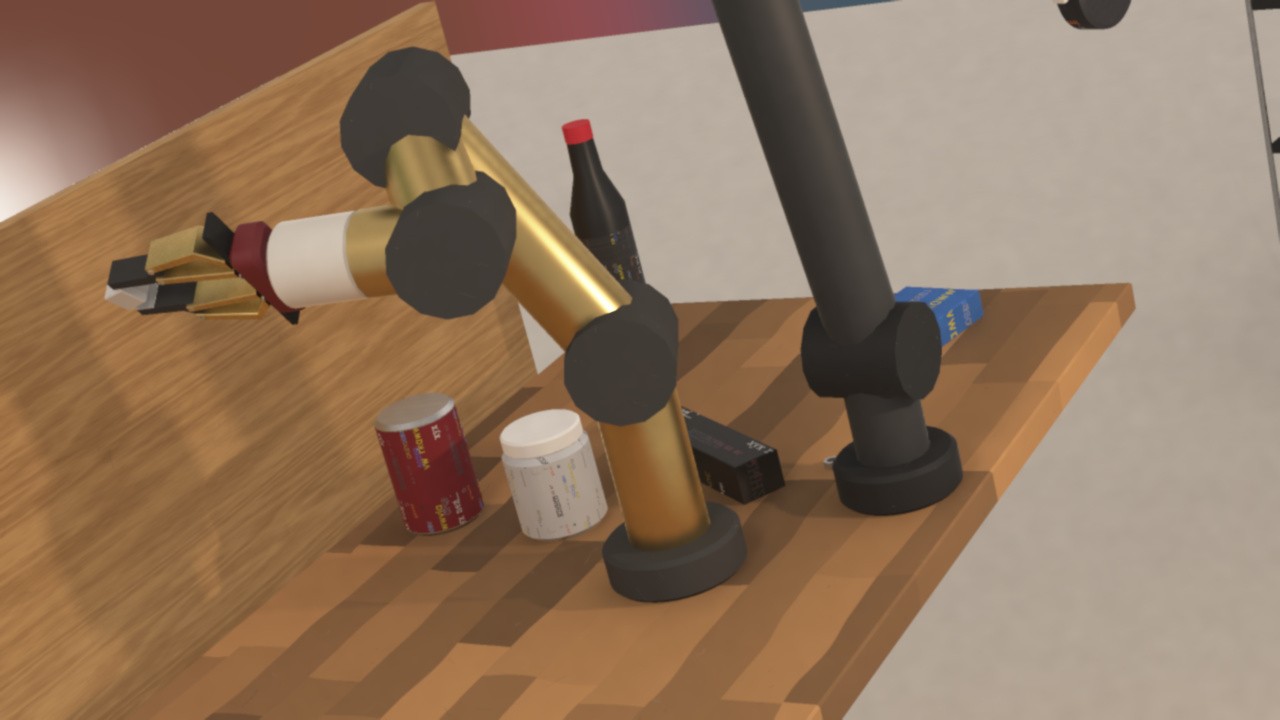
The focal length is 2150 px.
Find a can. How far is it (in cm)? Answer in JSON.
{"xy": [429, 464], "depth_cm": 188.1}
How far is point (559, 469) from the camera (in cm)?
180.7
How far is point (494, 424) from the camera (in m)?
2.128
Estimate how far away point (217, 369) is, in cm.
202.6
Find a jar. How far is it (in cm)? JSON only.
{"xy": [552, 475], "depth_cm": 180.7}
